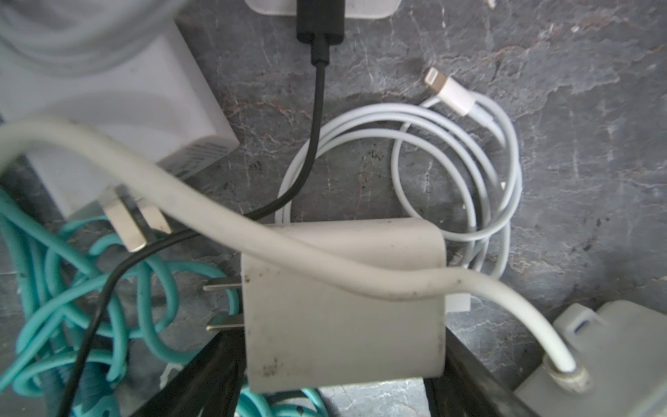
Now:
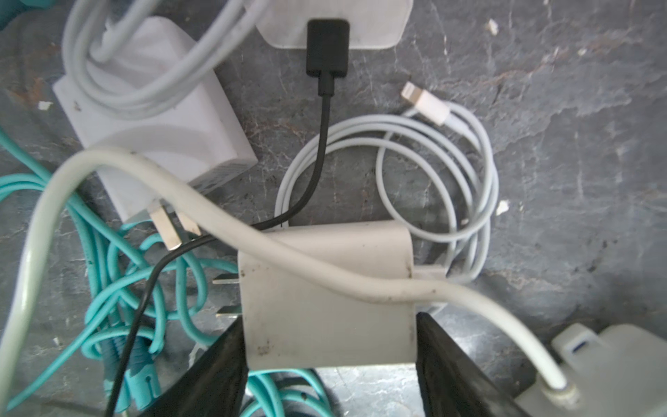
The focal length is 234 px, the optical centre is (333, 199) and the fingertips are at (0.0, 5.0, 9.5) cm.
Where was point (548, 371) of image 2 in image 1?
[558, 354]
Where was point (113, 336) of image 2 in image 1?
[57, 365]
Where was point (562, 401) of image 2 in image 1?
[573, 384]
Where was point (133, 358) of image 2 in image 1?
[86, 390]
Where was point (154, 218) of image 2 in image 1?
[109, 213]
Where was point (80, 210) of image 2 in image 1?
[6, 211]
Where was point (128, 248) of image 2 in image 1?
[72, 255]
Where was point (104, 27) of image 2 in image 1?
out of view
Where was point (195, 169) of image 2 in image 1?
[161, 148]
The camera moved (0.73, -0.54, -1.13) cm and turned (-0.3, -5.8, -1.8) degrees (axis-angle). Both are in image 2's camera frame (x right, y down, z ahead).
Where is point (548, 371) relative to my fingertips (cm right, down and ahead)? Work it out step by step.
Match in image 1: (558, 354)
Lens distortion: small
Corrected for the turn = (558, 354) rotated by (0.3, 5.8, 1.8) degrees = (602, 378)
Parallax in x = 602 - 548 = 54 px
Pixels from centre = 602 - 333 = 269 px
Depth = (focal length * move right - pixels from centre * move ahead) / parallax = (234 * 0.73 - 269 * (-1.13)) / 54 = (170.82 - (-303.97)) / 54 = 474.79 / 54 = 8.8 cm
Right of the camera ≈ 8.1 cm
Down from the camera ≈ 6.1 cm
Offset = (right, down, depth) - fingertips = (8.1, 6.1, 8.8) - (0.0, 5.0, 9.5) = (8.1, 1.1, -0.7) cm
If I closed now, would that point be between the fingertips? no
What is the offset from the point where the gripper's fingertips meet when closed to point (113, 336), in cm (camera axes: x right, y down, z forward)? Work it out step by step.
Match in image 1: (57, 365)
Lens distortion: small, but non-square pixels can throw off triangulation
Estimated depth ≈ 10.3 cm
Right of the camera ≈ -9.7 cm
Down from the camera ≈ 5.7 cm
Offset = (right, down, depth) - fingertips = (-9.7, 5.7, 10.3) - (0.0, 5.0, 9.5) = (-9.7, 0.7, 0.8) cm
If I closed now, would that point be between the fingertips? no
